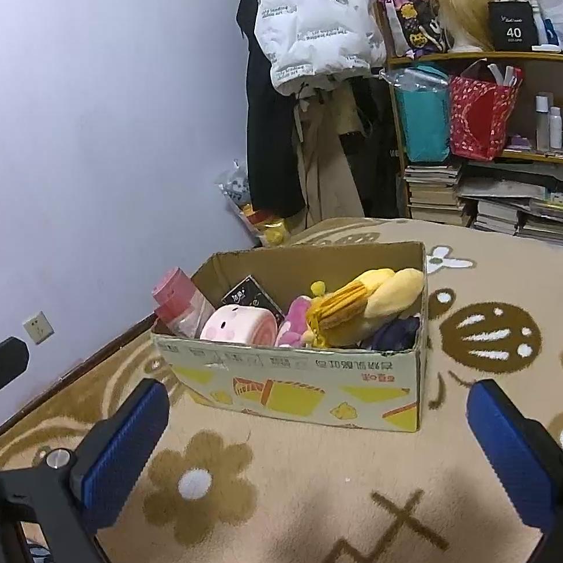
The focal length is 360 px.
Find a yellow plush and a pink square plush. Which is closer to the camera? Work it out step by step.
Yellow plush: at (366, 297), depth ~ 26.1 cm
Pink square plush: at (238, 327), depth ~ 31.2 cm
Depths: 26.1 < 31.2
Answer: yellow plush
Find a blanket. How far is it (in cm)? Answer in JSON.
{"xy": [550, 358], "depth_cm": 30.8}
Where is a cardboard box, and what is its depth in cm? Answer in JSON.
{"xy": [302, 387], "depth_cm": 28.2}
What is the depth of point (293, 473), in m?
0.28
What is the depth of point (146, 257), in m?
1.18
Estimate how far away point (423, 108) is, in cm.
97.8
